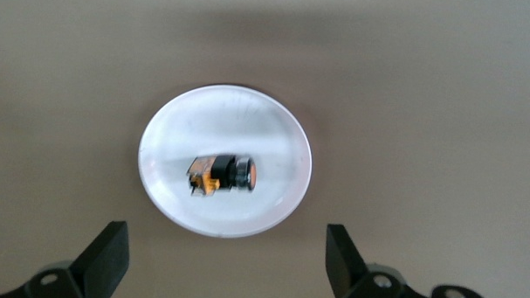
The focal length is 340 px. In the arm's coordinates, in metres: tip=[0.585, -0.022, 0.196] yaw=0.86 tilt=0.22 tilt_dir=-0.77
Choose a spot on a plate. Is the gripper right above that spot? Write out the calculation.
Plate: at (218, 120)
Going straight down, the gripper lands at: (242, 102)
Gap right in the image ≈ -0.026 m
Gap up in the image ≈ -0.019 m
Image right, in the arm's axes = (cos(yaw), sin(yaw)) = (cos(0.86), sin(0.86)) = (0.652, 0.758)
Image up, in the arm's axes = (-sin(yaw), cos(yaw)) = (-0.758, 0.652)
Move = gap right · image right + gap up · image up = -0.026 · (0.652, 0.758) + (-0.019) · (-0.758, 0.652) = (-0.003, -0.032) m
Target = tip + move = (0.585, -0.022) + (-0.003, -0.032) = (0.582, -0.054) m
Length of the move = √((-0.003)² + (-0.032)²) = 0.032 m
Lined up (within 0.02 m)? 0.032 ≥ 0.02, so no
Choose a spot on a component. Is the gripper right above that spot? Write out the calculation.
Component: at (210, 173)
Going straight down, the gripper lands at: (242, 102)
Gap right in the image ≈ -0.033 m
Gap up in the image ≈ -0.066 m
Image right, in the arm's axes = (cos(yaw), sin(yaw)) = (cos(0.86), sin(0.86)) = (0.652, 0.758)
Image up, in the arm's axes = (-sin(yaw), cos(yaw)) = (-0.758, 0.652)
Move = gap right · image right + gap up · image up = -0.033 · (0.652, 0.758) + (-0.066) · (-0.758, 0.652) = (0.029, -0.068) m
Target = tip + move = (0.585, -0.022) + (0.029, -0.068) = (0.614, -0.090) m
Length of the move = √(0.029² + (-0.068)²) = 0.074 m
Lined up (within 0.02 m)? 0.074 ≥ 0.02, so no
